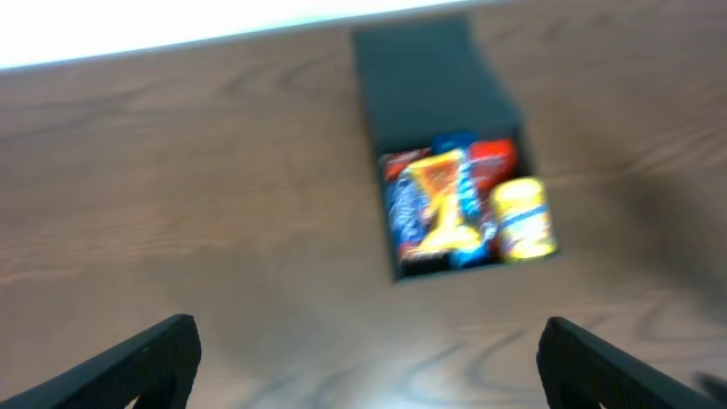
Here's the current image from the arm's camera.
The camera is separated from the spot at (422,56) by 59.7 centimeters.
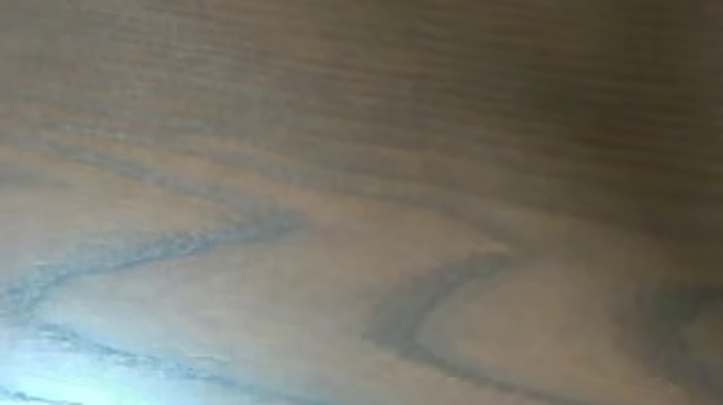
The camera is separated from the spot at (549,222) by 28.4 centimeters.
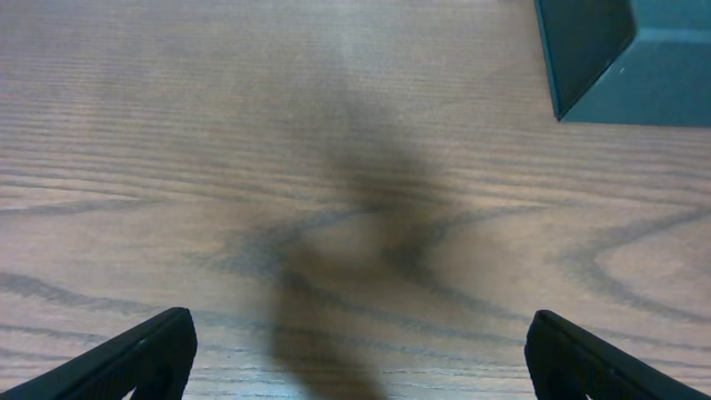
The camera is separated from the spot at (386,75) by 27.0 centimeters.
